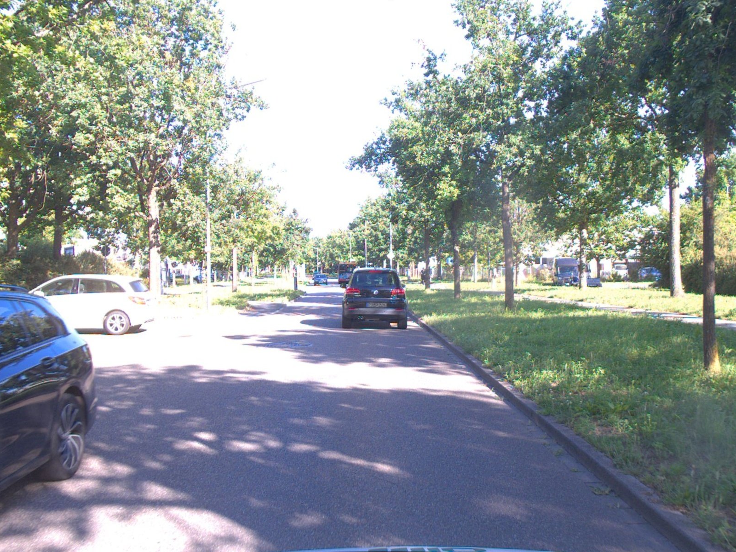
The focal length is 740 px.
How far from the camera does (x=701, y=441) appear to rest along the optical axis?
19.5 ft

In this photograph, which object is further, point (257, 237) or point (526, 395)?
point (257, 237)

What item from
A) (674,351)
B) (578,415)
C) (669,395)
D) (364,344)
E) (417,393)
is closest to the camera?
(578,415)

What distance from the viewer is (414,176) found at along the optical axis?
3627 centimetres

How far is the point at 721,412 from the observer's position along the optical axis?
6.72 meters

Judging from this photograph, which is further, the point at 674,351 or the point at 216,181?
the point at 216,181

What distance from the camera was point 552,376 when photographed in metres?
9.30

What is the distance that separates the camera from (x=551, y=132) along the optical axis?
20.4 meters

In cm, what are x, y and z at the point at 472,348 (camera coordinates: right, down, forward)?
(192, 127, 1366)

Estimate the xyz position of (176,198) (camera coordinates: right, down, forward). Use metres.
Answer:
(-7.54, -2.90, 29.45)

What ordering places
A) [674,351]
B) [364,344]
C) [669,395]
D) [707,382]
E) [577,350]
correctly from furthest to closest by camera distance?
[364,344], [577,350], [674,351], [707,382], [669,395]

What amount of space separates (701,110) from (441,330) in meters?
10.8

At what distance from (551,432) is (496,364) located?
426cm

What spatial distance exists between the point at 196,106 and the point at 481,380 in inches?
722

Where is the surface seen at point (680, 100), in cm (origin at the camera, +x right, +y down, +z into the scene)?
(405, -217, 952)

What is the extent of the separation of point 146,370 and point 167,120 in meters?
17.3

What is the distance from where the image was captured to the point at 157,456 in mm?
6460

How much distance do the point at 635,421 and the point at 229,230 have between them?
3411cm

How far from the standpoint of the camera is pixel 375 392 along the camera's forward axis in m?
9.80

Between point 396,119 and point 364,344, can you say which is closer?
point 364,344

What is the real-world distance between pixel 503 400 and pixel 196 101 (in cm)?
1982

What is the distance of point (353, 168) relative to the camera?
33644 mm

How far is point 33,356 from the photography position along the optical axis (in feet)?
17.2
